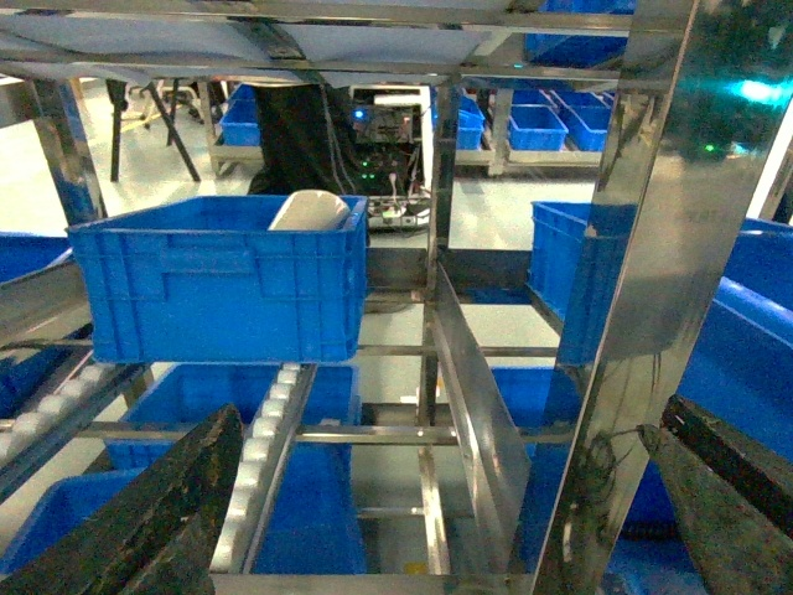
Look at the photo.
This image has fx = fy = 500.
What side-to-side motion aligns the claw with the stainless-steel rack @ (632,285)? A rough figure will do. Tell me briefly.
Estimate: 71 millimeters to the right.
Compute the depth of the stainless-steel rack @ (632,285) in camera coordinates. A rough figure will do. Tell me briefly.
The stainless-steel rack @ (632,285) sits about 177 millimeters away.
